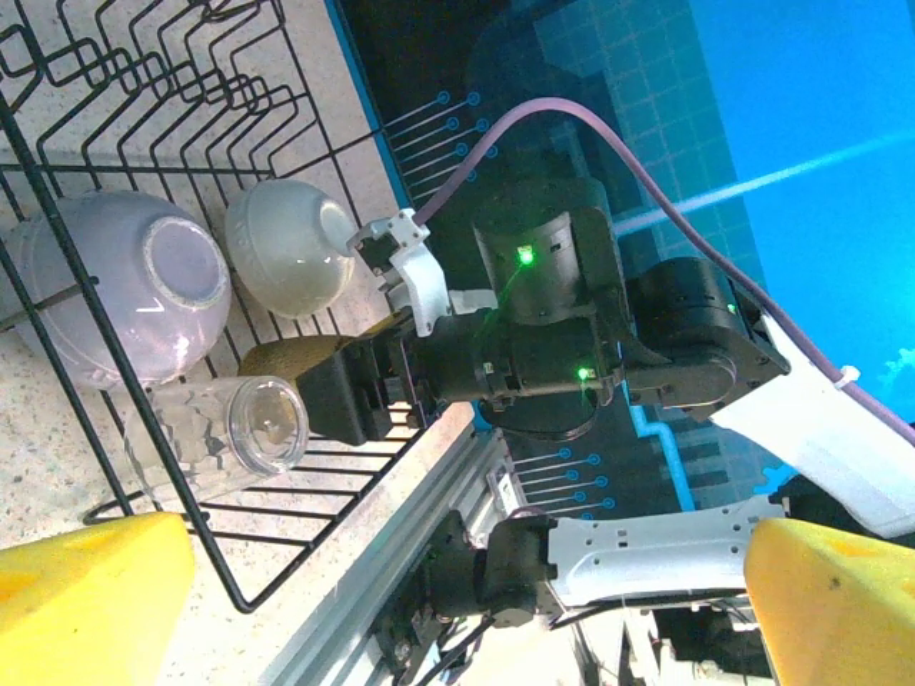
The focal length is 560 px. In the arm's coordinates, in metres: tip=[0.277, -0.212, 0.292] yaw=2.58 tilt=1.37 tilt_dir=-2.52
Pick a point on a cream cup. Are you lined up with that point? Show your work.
Cream cup: pixel (286, 245)
Where the gripper would land if it went straight down: left of the picture
Gap right in the picture: about 0.098 m
Gap up in the picture: about 0.277 m
Picture right, in the arm's axes = (cos(yaw), sin(yaw)) = (cos(2.58), sin(2.58)) = (-0.846, 0.533)
Picture up, in the arm's axes = (-sin(yaw), cos(yaw)) = (-0.533, -0.846)
Move = gap right * picture right + gap up * picture up = 0.098 * (-0.846, 0.533) + 0.277 * (-0.533, -0.846) = (-0.231, -0.182) m
Target = tip + move = (0.277, -0.212) + (-0.231, -0.182) = (0.046, -0.394) m
Length of the move = sqrt((-0.231)^2 + (-0.182)^2) = 0.294 m
Lined up (within 0.02 m)? 0.294 >= 0.02, so no
